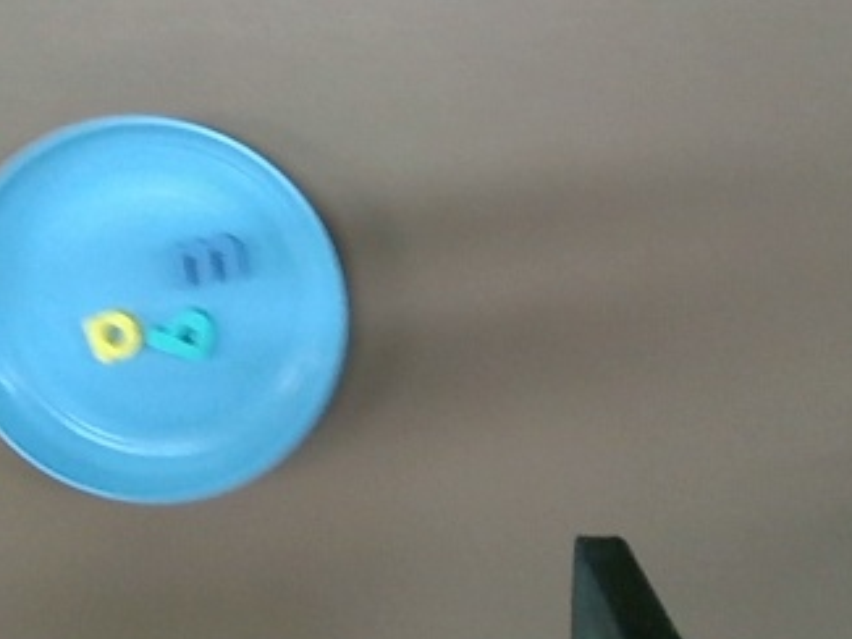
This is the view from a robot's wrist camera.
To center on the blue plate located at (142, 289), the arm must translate left.
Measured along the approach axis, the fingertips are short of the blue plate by 0.356 meters.
